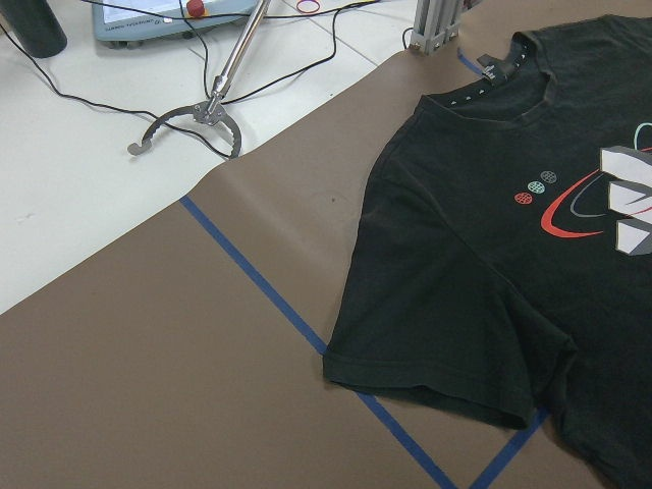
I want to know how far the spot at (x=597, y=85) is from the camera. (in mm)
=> 599
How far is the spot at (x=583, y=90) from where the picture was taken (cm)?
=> 59.4
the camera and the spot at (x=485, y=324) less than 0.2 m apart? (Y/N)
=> N
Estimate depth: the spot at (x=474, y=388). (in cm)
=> 41.1
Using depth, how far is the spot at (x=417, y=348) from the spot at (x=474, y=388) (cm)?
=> 5.8
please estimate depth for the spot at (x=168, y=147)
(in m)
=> 0.694
